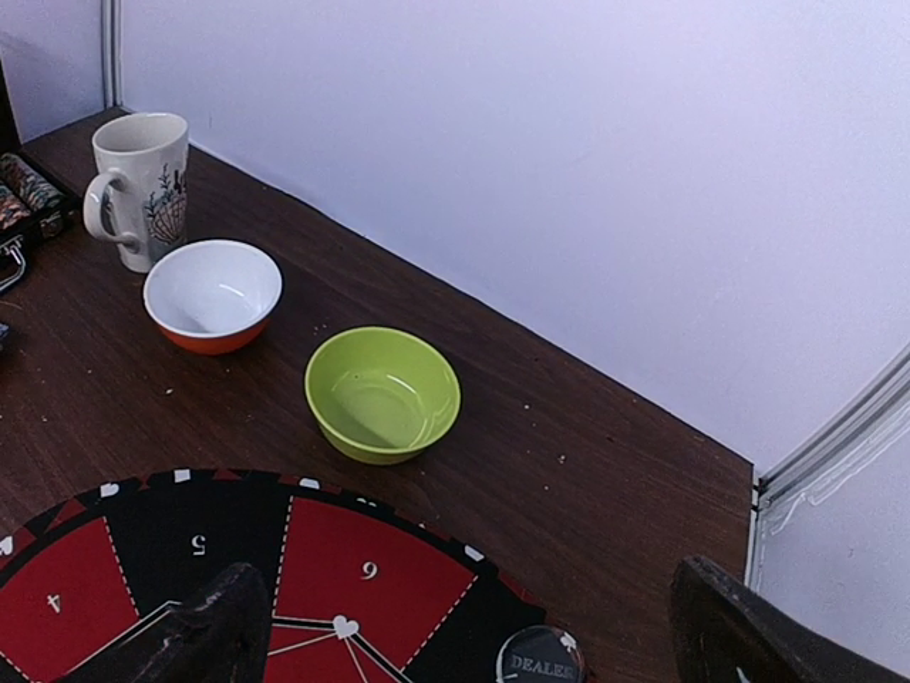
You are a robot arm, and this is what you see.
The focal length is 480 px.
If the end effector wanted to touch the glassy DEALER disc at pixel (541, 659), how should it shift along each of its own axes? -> Right by 5.1 cm, down by 21.6 cm and forward by 10.0 cm.
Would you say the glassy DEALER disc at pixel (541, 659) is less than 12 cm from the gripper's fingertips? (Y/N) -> N.
